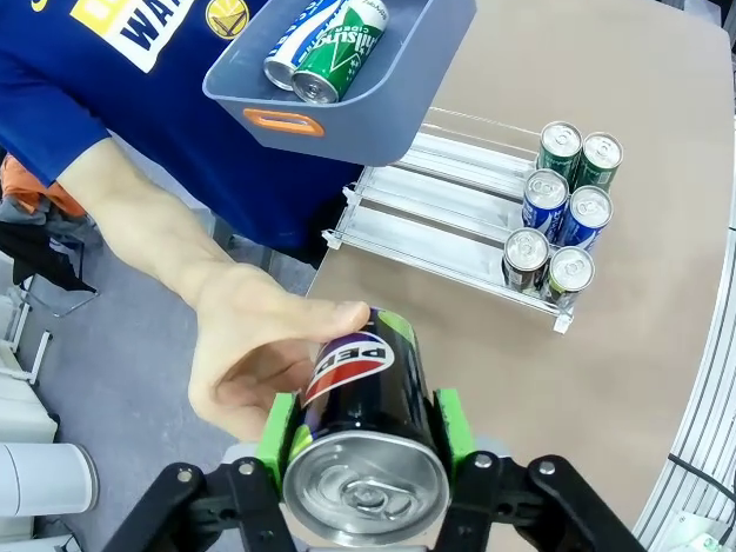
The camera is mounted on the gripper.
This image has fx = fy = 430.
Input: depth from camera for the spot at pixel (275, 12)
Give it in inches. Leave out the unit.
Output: 15.7
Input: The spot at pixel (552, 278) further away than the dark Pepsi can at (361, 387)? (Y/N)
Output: Y.
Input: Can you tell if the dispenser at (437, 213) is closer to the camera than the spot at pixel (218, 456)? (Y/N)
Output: Y.
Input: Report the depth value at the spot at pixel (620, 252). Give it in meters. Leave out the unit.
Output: 0.535
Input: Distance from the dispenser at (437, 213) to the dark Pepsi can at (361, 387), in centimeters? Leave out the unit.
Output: 51.8
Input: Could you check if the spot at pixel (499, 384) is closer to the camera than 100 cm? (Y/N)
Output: Y.
